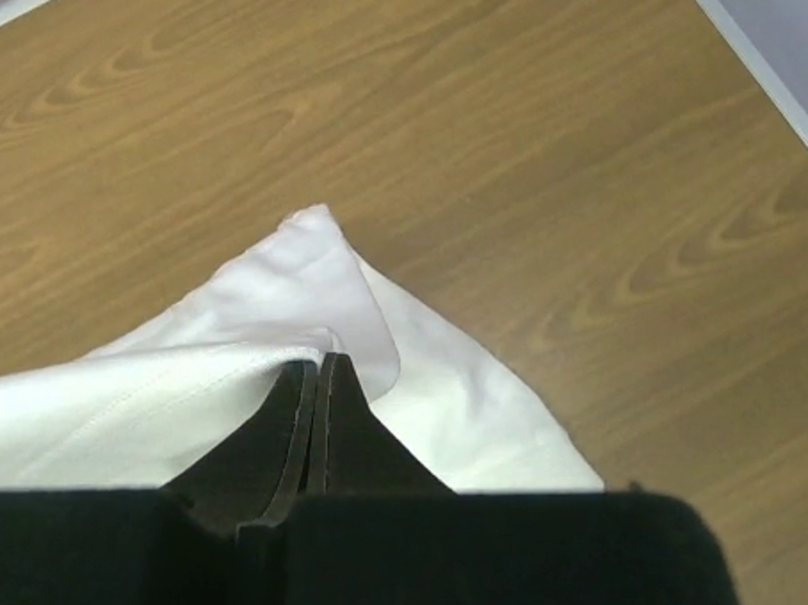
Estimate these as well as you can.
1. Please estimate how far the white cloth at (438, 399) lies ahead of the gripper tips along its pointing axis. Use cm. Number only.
7.6
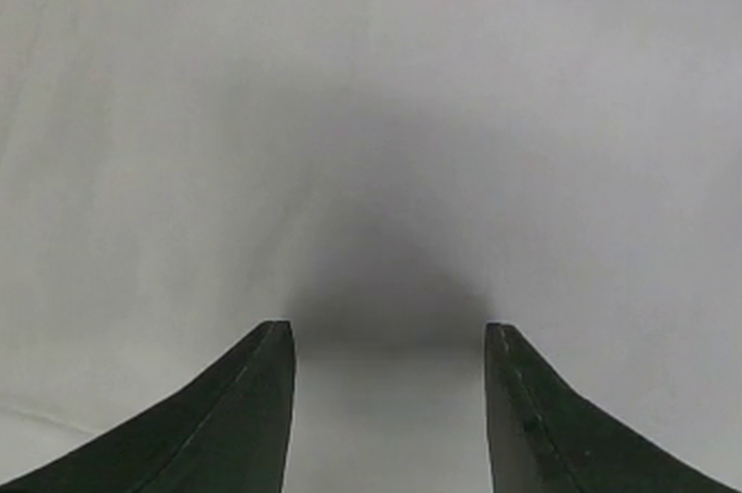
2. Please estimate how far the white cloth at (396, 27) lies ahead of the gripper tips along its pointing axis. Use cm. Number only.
3.5
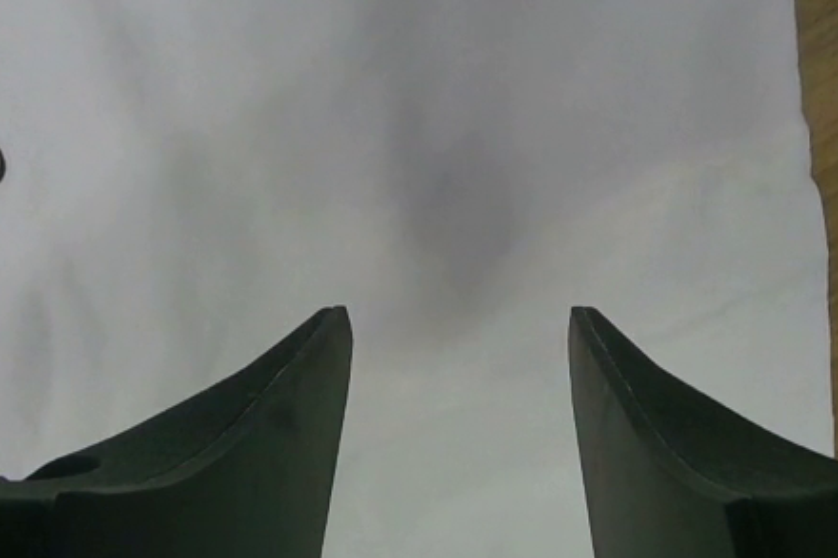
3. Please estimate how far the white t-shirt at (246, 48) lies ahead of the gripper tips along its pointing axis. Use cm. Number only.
5.5
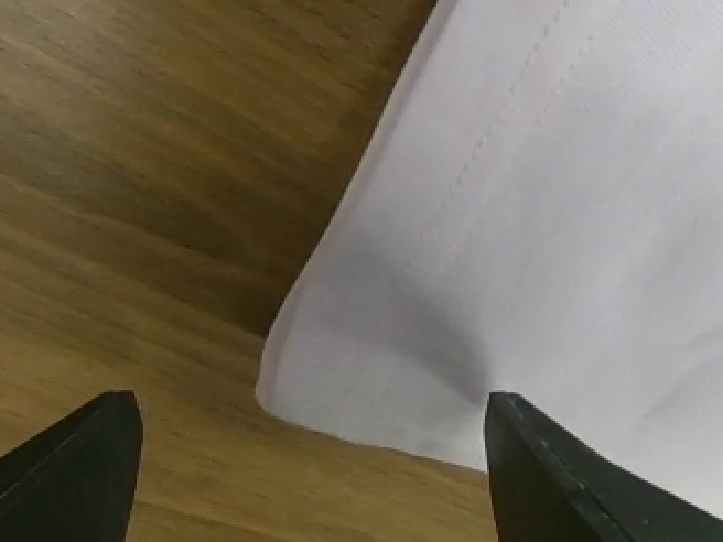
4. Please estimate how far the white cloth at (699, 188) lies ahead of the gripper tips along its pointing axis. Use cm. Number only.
2.5
